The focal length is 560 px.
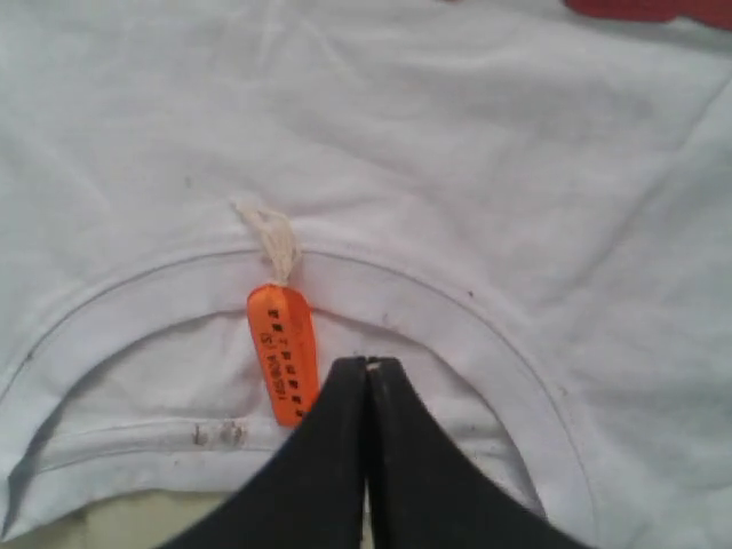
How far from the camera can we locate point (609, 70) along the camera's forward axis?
159mm

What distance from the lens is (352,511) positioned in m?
0.066

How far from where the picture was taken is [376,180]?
0.168 metres

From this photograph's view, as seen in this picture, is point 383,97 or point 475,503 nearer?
point 475,503

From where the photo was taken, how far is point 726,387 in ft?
0.560

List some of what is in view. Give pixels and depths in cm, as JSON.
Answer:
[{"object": "small orange neck tag", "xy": [283, 364], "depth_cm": 16.6}, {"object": "ribbed collar", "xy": [458, 332], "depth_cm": 17.3}]

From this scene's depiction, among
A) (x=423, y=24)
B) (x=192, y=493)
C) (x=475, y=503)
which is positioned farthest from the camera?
(x=192, y=493)

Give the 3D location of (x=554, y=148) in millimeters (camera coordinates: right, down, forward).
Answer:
(55, -29, 163)

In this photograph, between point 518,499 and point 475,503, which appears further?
point 518,499

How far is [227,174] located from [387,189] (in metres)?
0.048

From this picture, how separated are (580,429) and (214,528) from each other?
5.59 inches

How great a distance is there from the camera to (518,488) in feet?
0.584

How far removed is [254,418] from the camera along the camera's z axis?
18.1cm

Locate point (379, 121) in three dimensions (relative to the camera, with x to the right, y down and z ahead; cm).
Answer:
(0.4, -3.7, 16.5)

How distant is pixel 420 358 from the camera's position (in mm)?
176

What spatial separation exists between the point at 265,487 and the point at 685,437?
154 millimetres

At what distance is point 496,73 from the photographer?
0.160 m

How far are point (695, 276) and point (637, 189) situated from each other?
31 millimetres
